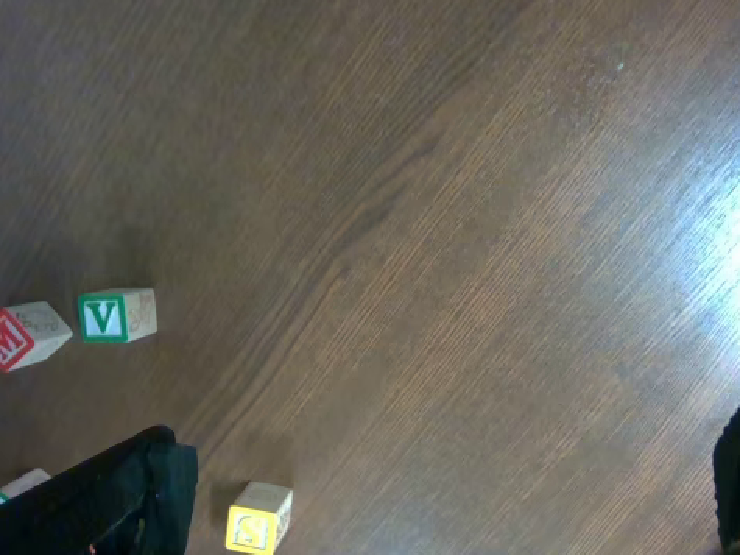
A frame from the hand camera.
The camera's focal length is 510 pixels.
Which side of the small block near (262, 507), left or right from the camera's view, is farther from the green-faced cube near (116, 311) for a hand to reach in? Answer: right
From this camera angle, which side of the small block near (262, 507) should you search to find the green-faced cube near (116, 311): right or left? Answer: left
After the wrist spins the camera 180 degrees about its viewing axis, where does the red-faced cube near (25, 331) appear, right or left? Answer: right
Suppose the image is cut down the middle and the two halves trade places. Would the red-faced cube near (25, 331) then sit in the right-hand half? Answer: yes
